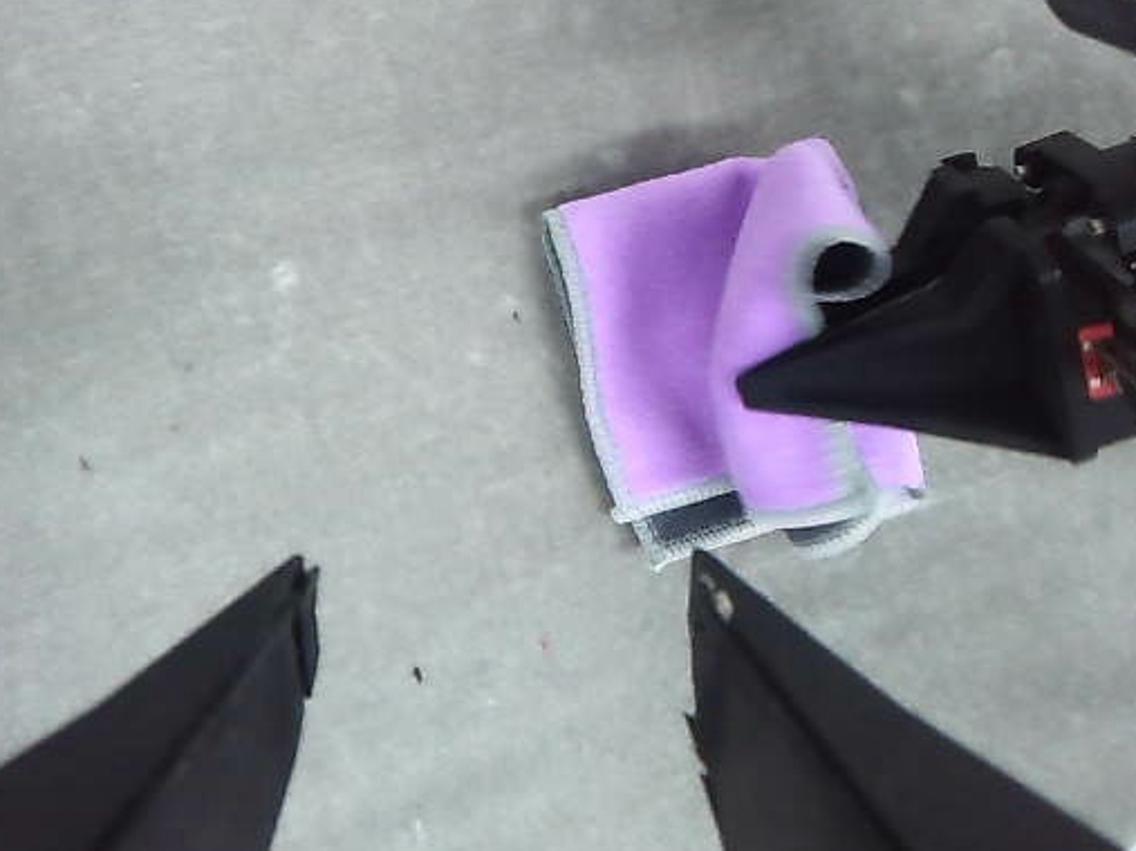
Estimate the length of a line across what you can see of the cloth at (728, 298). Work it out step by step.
Physical span ≈ 12.8 cm
Opposite edges: (697, 168), (784, 531)
Span in the image = sqrt((784 - 697)^2 + (531 - 168)^2) = 373 px
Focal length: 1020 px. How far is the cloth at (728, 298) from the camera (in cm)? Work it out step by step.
Distance from the camera = focal length * physical span / span in the image = 1020 * 12.8 / 373 = 35.0 cm
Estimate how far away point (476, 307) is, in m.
0.357
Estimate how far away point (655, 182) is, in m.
0.357
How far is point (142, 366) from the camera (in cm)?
32.9
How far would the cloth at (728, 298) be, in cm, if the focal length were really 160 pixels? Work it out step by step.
Distance from the camera = focal length * physical span / span in the image = 160 * 12.8 / 373 = 5.5 cm
